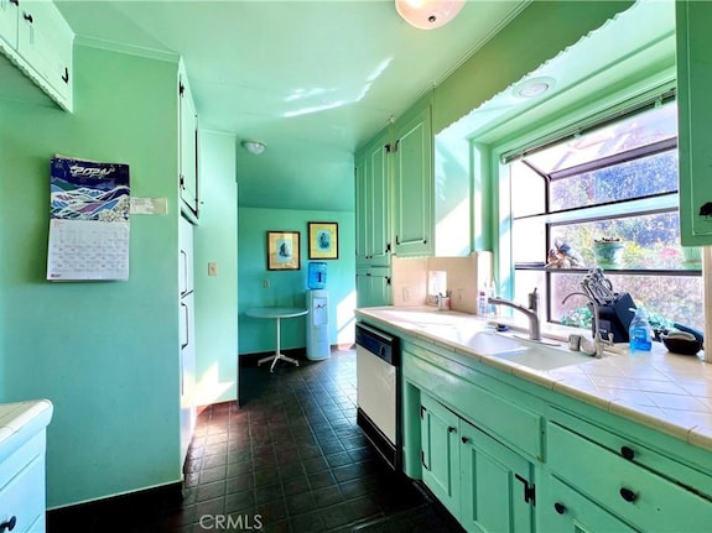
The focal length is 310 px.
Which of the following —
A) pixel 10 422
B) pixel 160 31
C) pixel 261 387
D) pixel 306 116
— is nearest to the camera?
pixel 10 422

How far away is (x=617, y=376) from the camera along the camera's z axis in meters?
0.92

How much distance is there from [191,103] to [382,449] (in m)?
2.57

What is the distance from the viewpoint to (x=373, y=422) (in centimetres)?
216

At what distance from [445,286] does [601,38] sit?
1.65 m

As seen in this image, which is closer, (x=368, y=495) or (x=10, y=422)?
(x=10, y=422)

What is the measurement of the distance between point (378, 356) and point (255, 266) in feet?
9.62

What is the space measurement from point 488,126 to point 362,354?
1.75 meters

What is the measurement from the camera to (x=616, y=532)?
2.53 feet

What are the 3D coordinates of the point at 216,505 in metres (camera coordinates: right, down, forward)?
(-0.73, 1.25, 1.66)

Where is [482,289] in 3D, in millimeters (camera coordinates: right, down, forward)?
(835, 156, 2020)

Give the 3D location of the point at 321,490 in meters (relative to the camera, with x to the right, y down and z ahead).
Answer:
(-0.19, 1.25, 1.75)

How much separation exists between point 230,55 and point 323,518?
2.41 meters

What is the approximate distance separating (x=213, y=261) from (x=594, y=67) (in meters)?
2.77

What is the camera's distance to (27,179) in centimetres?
153

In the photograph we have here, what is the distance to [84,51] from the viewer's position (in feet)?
5.23

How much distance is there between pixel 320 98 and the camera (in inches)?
81.8

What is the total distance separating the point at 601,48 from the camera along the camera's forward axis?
3.75ft

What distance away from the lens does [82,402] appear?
1603mm

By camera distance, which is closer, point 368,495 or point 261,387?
point 368,495

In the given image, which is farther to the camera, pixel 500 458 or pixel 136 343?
pixel 136 343

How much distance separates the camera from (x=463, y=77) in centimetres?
167

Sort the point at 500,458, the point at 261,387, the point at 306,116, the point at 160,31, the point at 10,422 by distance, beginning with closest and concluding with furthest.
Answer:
the point at 10,422, the point at 500,458, the point at 160,31, the point at 306,116, the point at 261,387
